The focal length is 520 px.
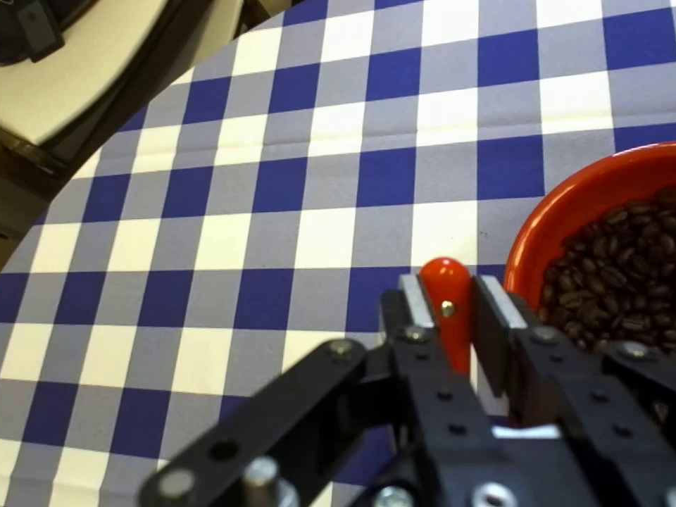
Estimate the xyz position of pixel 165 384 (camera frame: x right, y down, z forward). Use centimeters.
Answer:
(-12.2, 9.3, 37.0)

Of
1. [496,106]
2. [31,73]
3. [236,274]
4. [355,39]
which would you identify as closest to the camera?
[496,106]

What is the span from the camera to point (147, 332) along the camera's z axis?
39.1 centimetres

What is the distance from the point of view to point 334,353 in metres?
0.117

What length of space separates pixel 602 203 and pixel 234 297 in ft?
0.806

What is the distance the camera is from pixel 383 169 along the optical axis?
0.366 meters

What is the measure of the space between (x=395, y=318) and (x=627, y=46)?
0.298 metres

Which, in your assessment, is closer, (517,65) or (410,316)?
(410,316)

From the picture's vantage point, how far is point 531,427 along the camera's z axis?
11.2cm

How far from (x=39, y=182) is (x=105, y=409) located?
1.846ft

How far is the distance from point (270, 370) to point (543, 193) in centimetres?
20.9

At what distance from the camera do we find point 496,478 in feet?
0.243

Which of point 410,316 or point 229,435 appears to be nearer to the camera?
point 229,435

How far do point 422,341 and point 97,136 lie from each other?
88.8 centimetres

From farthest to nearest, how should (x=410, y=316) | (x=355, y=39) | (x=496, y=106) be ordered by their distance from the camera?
(x=355, y=39), (x=496, y=106), (x=410, y=316)

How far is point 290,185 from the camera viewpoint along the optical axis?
1.280 ft

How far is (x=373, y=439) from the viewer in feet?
1.007

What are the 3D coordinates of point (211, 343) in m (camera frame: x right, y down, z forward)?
(-0.089, 0.064, 0.368)

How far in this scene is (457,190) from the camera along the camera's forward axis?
13.40 inches

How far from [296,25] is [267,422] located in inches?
16.43

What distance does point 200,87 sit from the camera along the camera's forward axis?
459mm

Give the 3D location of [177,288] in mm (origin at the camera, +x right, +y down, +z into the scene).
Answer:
(-121, 26, 395)

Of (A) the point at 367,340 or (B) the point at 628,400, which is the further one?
(A) the point at 367,340
